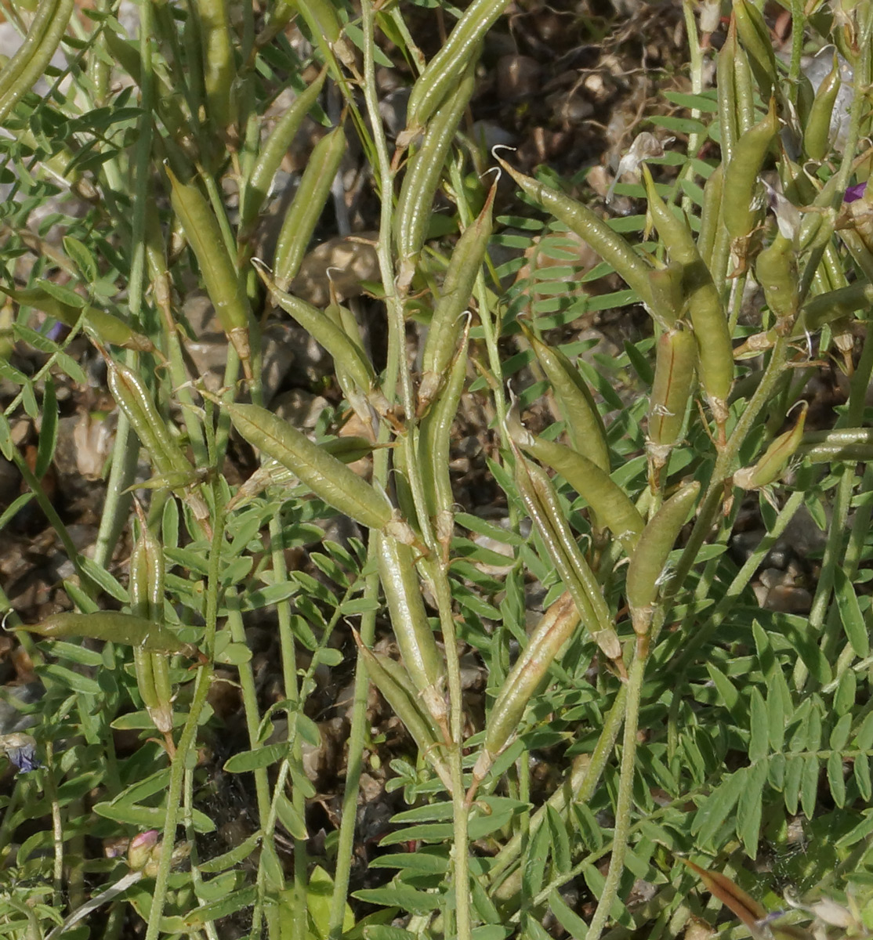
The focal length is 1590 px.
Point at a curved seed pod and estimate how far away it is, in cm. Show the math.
Location: (699, 301)
Edge pixels: (644, 166), (726, 418)
Size in pixels = √((726 - 644)² + (418 - 166)²) = 265 px
True size ≈ 2.4 cm
Distance from the camera = focal length × true size / size in pixels = 1590 × 2.4 / 265 = 14.4 cm
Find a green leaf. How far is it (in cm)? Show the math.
Location: (850, 612)
Edge pixels: (836, 565), (863, 657)
Size in pixels = √((863 - 836)² + (657 - 565)²) = 96 px
True size ≈ 1.1 cm
Distance from the camera = focal length × true size / size in pixels = 1590 × 1.1 / 96 = 18.2 cm
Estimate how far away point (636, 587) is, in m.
0.144
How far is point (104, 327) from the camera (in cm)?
18.8
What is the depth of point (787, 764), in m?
0.179
